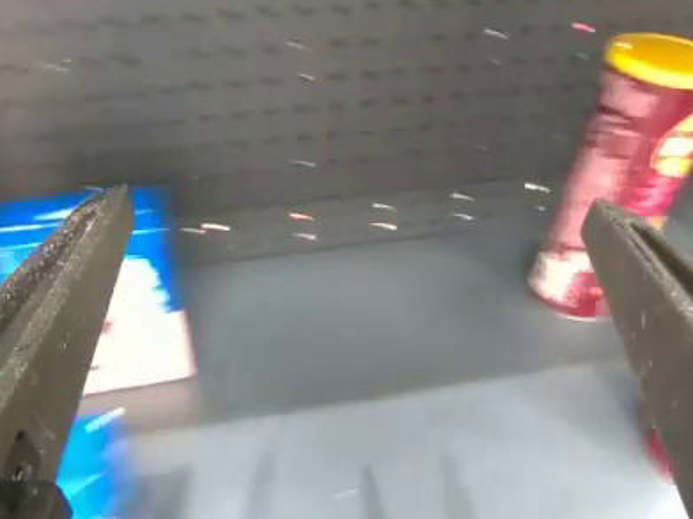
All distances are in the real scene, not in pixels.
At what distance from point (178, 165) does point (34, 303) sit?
332mm

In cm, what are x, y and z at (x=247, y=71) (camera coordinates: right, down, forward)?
(-6.6, -12.6, 37.9)

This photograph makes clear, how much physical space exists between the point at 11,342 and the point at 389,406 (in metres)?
0.345

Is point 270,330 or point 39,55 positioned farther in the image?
point 270,330

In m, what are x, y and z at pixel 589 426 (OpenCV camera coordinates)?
(0.165, 0.113, 0.402)

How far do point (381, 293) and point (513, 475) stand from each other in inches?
6.87

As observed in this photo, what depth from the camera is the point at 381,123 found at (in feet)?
1.435

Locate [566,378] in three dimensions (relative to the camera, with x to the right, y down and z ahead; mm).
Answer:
(160, 86, 431)

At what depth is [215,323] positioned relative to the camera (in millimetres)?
445

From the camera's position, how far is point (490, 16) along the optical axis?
1.370 feet

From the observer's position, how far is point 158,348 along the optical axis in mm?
391

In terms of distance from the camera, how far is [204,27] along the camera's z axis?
0.354m

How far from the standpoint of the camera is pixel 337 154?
1.445ft

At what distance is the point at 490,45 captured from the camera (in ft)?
1.414

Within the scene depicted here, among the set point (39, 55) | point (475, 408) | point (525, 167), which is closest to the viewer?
point (39, 55)

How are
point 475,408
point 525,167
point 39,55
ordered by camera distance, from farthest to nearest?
point 525,167, point 475,408, point 39,55

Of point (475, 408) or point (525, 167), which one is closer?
point (475, 408)

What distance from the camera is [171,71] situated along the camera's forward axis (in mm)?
362

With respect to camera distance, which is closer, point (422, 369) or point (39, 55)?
point (39, 55)

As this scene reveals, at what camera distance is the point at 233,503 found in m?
0.339

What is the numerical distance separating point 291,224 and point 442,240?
0.149 meters

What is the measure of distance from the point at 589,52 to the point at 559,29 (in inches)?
1.59

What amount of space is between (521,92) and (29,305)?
0.450 m
